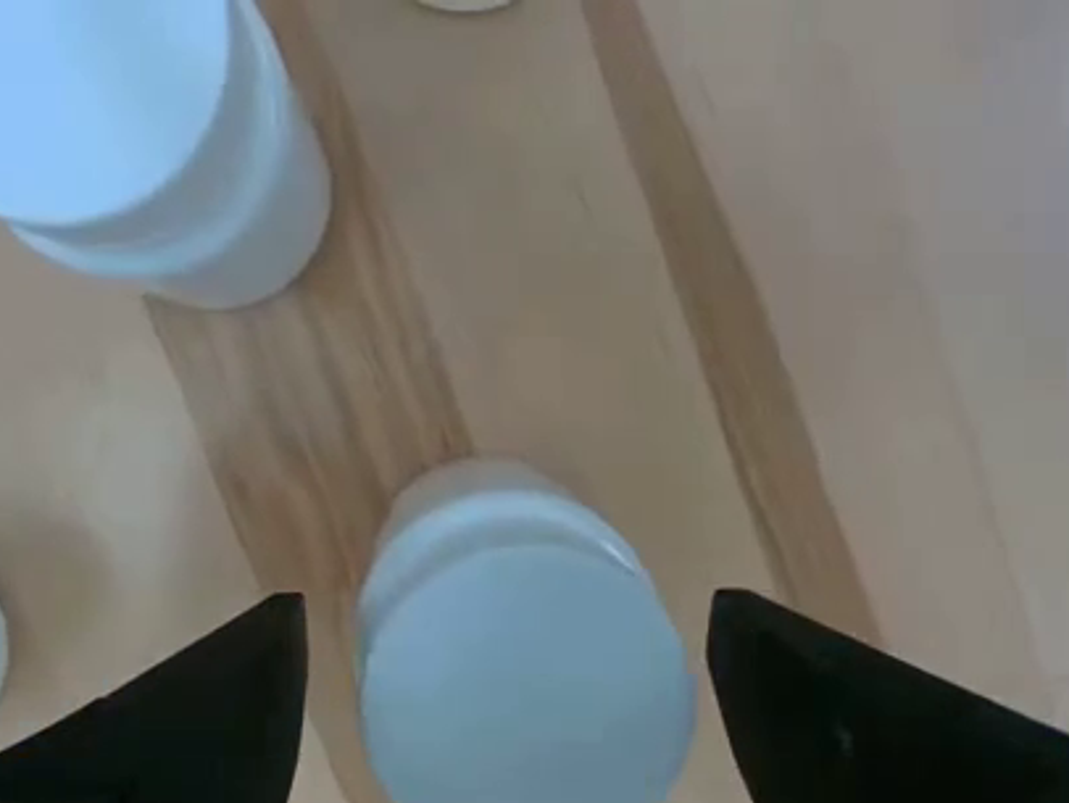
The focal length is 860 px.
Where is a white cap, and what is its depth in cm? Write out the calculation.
Pixel: (525, 693)
Edge pixels: (372, 755), (684, 651)
Span in pixels = sqrt((684 - 372)^2 + (755 - 651)^2) = 329 px
Physical span: about 3.4 cm
Depth = focal length * physical span / span in pixels = 860 * 3.4 / 329 = 8.9 cm
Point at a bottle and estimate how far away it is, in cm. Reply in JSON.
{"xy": [98, 117], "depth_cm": 8.1}
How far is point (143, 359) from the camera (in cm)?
15.3
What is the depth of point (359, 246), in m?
0.15
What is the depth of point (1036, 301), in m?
0.15
